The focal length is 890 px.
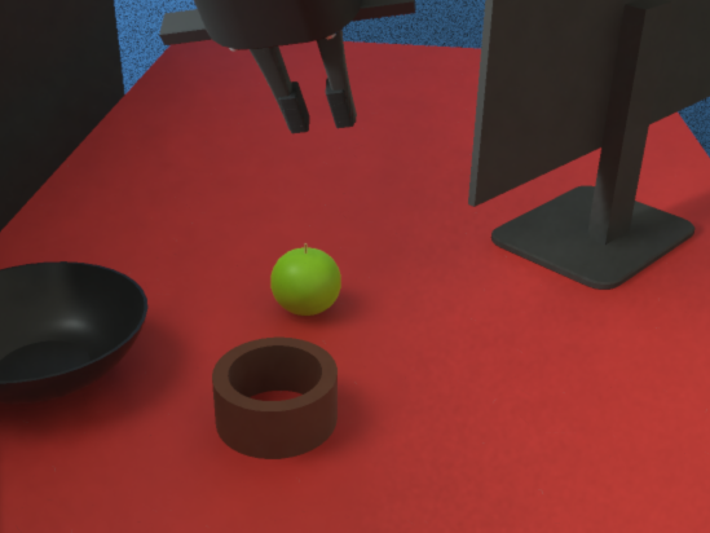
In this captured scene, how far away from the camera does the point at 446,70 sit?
1.610 meters

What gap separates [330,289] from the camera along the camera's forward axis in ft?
2.852

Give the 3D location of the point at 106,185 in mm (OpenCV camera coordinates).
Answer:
(-312, -102, 1153)

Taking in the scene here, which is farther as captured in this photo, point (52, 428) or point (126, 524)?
point (52, 428)

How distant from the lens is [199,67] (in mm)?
1582

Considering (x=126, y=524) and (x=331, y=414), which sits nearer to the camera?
(x=126, y=524)

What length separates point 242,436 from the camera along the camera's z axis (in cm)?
71.1

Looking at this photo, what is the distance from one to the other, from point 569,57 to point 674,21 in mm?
214

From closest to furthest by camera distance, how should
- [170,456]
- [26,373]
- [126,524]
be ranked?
[126,524], [170,456], [26,373]

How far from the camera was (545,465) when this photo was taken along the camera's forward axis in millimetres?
710

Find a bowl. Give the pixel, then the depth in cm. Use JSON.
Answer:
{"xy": [29, 330], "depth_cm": 85.4}

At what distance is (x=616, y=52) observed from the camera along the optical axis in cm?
92.4

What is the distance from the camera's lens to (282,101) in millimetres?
361

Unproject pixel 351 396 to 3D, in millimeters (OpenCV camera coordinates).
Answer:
(-3, 114, 785)

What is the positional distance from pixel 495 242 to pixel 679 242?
22.0 cm

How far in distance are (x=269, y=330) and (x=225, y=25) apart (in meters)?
0.583

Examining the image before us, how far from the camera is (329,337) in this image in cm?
86.5

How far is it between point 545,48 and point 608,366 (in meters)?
0.305

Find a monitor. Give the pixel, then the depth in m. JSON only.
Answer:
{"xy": [592, 95], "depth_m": 0.922}
